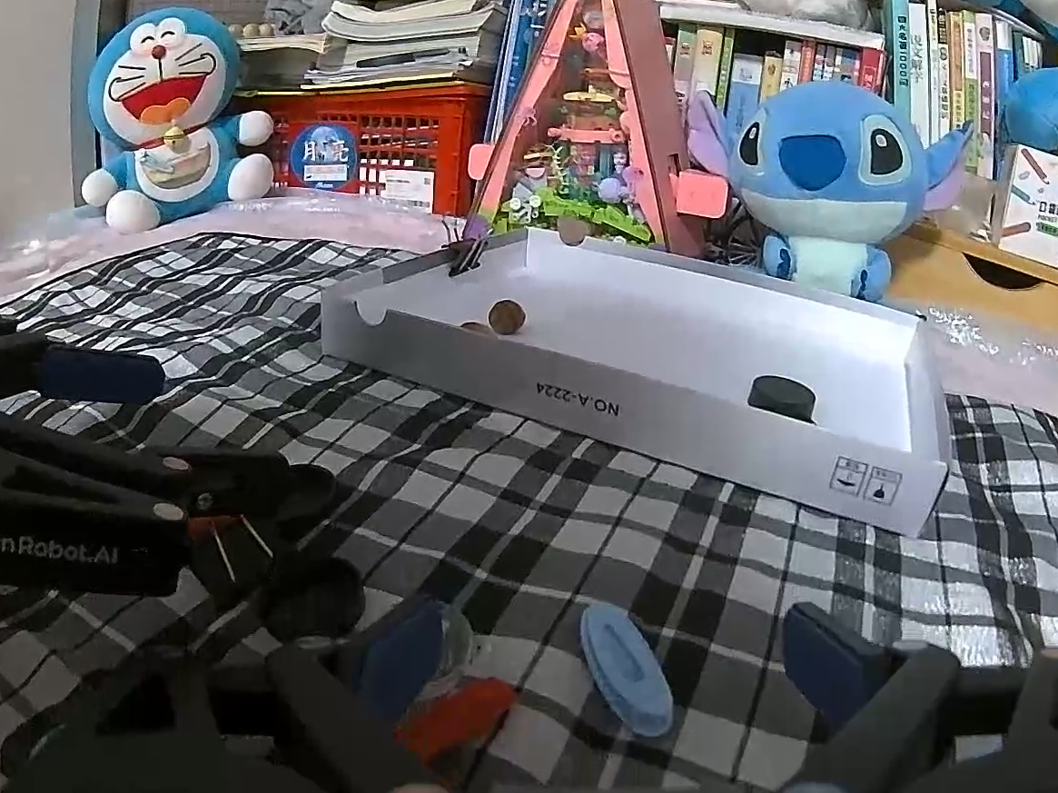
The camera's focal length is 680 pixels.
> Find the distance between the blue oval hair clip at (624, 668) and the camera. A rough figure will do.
Close to 17 centimeters.
